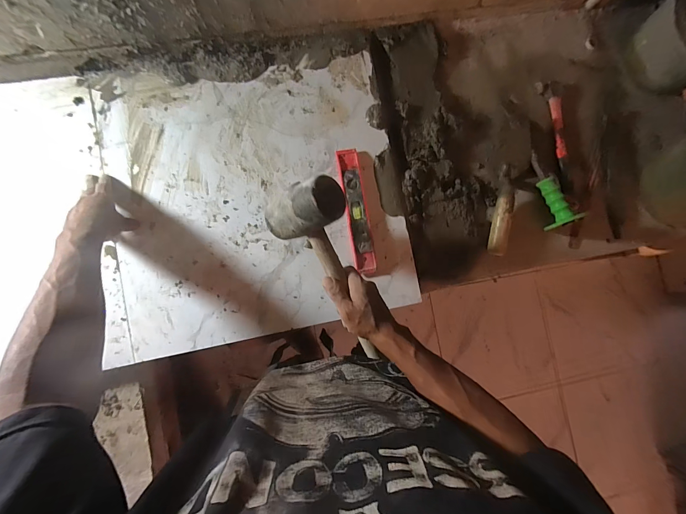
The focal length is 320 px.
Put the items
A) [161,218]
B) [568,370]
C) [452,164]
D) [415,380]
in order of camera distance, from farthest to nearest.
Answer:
[568,370]
[452,164]
[161,218]
[415,380]

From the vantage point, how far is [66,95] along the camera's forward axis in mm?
543

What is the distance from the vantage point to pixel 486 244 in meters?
0.623

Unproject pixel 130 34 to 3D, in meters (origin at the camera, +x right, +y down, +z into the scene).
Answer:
(-0.350, -0.368, 0.532)

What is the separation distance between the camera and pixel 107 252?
52.9 centimetres

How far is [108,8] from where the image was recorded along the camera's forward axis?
47.7 centimetres

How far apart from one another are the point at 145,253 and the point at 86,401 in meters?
0.294

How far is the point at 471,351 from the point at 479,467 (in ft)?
3.696

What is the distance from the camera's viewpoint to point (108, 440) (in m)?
0.539

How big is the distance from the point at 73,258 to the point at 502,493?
19.38 inches

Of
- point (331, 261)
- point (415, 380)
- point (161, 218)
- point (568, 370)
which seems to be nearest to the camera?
point (415, 380)

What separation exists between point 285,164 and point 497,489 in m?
0.528

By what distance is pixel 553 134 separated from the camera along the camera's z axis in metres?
0.647

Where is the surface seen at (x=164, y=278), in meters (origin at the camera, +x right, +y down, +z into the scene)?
(-0.300, 0.037, 0.542)

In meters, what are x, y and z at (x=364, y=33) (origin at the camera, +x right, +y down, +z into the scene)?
(0.040, -0.424, 0.610)

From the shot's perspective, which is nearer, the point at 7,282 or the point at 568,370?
the point at 7,282

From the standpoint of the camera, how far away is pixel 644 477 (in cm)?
127.6

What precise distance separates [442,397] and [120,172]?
24.06 inches

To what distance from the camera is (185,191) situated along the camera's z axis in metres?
0.558

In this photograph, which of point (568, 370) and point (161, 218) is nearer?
point (161, 218)

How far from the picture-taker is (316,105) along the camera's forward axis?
59.1 centimetres

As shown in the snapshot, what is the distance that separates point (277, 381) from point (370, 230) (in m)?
0.293

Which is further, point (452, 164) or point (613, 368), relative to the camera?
point (613, 368)
